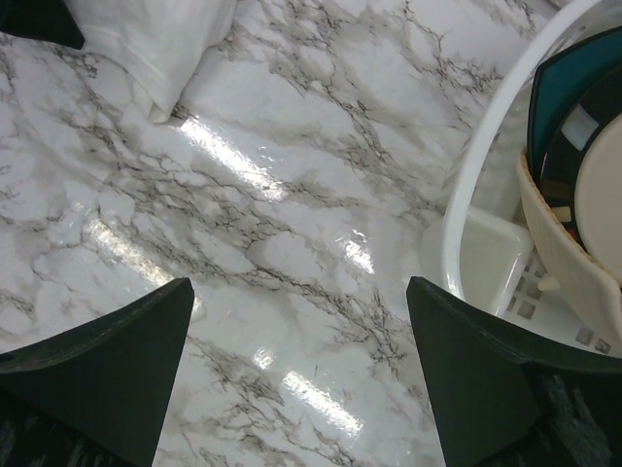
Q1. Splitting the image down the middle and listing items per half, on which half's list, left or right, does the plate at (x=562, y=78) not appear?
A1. left

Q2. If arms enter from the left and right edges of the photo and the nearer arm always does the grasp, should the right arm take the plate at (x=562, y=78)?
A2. yes

